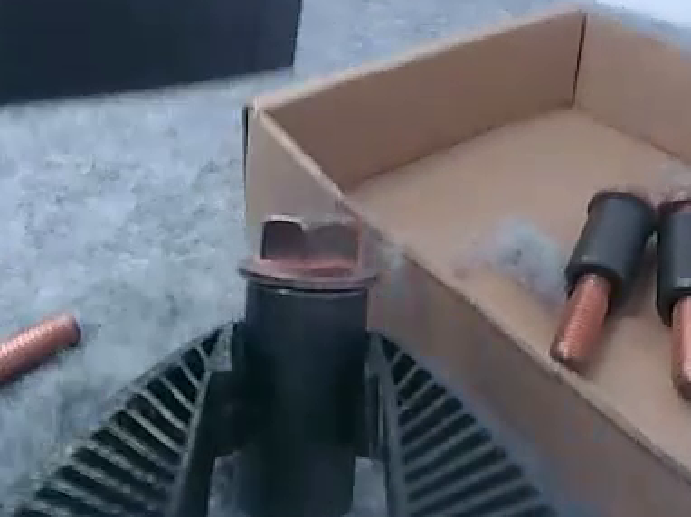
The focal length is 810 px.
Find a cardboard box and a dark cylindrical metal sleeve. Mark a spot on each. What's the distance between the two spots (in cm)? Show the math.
Cardboard box: pixel (444, 141), depth ≈ 28.0 cm
Dark cylindrical metal sleeve: pixel (619, 217), depth ≈ 23.0 cm
Gap across the image ≈ 5.0 cm
Depth gap = 28.0 − 23.0 = 5.0 cm
Distance = √(gap across the image² + depth gap²) = √(5.0² + 5.0²) = 7.1 cm
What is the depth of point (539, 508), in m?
0.08
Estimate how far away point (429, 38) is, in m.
0.37
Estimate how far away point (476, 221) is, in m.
0.25
